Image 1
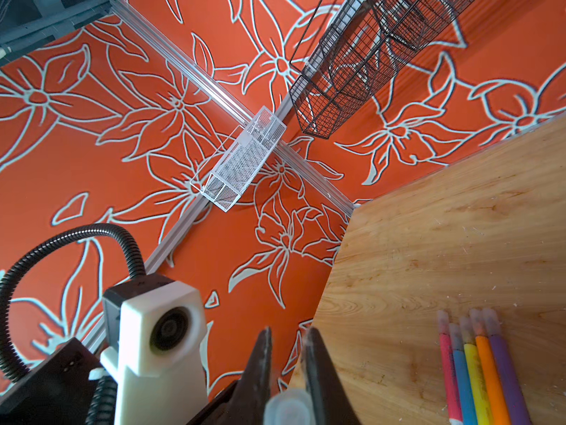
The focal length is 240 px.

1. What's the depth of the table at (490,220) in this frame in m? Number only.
0.389
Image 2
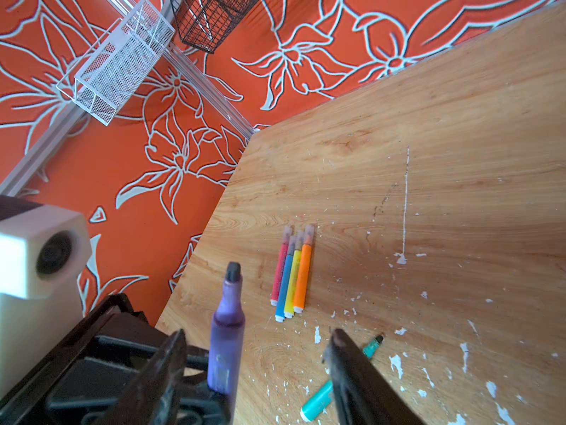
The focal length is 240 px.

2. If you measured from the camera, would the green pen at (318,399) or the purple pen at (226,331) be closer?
purple pen
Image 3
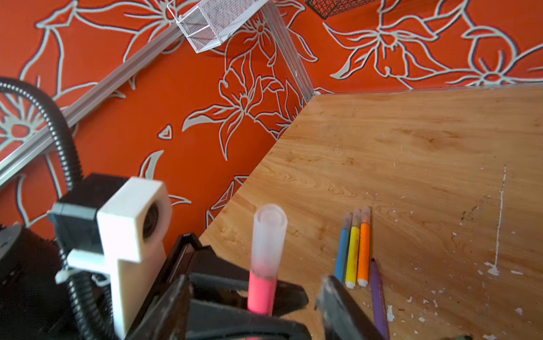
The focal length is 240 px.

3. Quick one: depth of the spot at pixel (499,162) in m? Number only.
0.417
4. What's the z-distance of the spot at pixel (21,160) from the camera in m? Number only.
0.429
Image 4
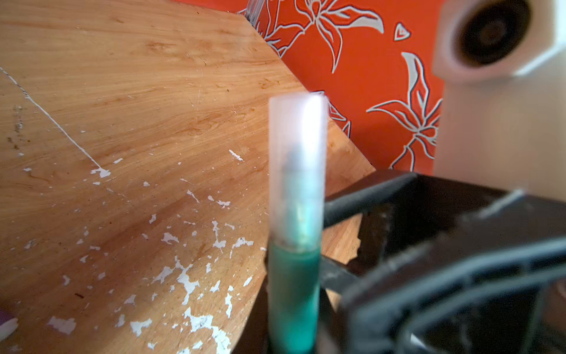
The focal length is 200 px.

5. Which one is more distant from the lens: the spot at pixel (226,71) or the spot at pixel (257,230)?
spot at pixel (226,71)
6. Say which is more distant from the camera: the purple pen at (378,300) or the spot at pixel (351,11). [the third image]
spot at pixel (351,11)
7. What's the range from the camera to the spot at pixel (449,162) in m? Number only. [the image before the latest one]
0.460
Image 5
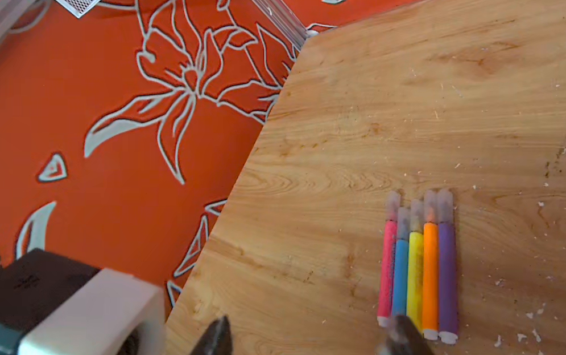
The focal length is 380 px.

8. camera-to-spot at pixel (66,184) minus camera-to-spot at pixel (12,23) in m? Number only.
0.081
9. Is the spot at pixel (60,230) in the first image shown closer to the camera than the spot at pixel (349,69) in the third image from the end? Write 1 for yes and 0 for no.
1
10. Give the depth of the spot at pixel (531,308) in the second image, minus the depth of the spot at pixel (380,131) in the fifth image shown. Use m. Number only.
-0.299
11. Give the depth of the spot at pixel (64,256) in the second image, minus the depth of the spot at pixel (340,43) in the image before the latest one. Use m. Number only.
-0.501
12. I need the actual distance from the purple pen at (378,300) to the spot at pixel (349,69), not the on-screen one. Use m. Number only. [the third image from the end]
0.599
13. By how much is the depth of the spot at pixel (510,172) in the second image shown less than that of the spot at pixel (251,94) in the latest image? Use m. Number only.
0.524
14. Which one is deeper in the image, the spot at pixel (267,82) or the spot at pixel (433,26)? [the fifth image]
spot at pixel (267,82)
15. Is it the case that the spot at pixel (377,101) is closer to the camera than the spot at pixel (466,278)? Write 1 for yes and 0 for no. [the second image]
0
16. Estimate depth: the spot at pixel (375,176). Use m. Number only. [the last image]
0.492
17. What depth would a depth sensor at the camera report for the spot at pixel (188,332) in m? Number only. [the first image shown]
0.124
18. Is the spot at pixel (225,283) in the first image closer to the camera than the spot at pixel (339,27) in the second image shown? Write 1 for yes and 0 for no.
0
